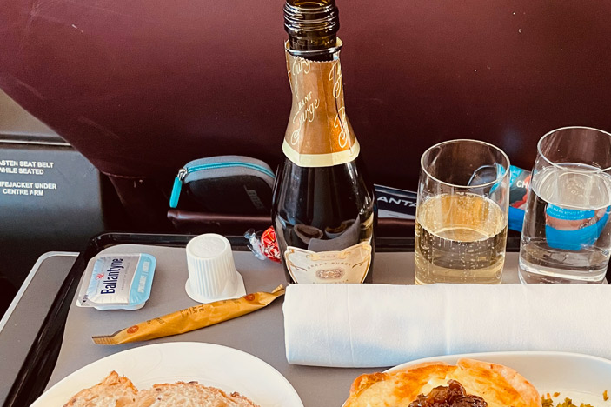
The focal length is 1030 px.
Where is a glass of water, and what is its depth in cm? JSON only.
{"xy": [573, 206], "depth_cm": 57.8}
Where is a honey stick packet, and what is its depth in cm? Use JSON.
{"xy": [192, 318], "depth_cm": 58.2}
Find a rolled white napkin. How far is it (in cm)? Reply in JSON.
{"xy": [471, 321], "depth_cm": 55.6}
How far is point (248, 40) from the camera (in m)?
0.572
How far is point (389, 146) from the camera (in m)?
0.647
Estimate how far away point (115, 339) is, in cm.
56.8
